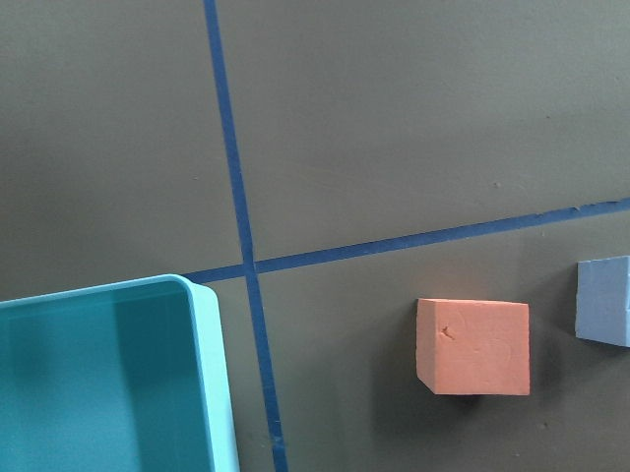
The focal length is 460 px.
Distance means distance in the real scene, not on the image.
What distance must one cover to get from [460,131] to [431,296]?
0.137m

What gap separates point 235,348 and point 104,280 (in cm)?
11.7

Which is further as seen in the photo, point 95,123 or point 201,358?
point 95,123

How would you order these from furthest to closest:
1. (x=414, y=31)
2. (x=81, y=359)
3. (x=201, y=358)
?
(x=414, y=31) > (x=81, y=359) > (x=201, y=358)

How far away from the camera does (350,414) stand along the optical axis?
35.6cm

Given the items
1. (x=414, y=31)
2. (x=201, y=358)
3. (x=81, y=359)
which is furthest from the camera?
(x=414, y=31)

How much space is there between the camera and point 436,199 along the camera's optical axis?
1.213 ft

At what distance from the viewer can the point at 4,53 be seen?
37.5cm

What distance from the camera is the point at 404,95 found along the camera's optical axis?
376 mm

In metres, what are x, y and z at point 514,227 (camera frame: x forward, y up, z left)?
(0.368, 0.009, -0.160)

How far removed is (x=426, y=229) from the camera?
1.207 feet

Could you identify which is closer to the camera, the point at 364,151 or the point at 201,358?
the point at 201,358

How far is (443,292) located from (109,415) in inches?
10.86

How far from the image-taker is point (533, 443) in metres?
0.355

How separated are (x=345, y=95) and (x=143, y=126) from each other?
16.6cm

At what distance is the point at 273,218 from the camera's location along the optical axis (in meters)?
0.367

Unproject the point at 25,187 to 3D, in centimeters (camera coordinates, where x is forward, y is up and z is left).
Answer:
(36.6, 4.1, 23.3)

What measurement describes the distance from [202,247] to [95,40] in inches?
7.61

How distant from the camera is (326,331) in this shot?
0.361 m

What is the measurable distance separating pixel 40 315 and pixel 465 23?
41.6 centimetres

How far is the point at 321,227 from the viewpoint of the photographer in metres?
0.367

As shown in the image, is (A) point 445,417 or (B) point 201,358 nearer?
(B) point 201,358

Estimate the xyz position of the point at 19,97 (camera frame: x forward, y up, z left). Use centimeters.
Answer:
(37.2, 11.5, 24.2)
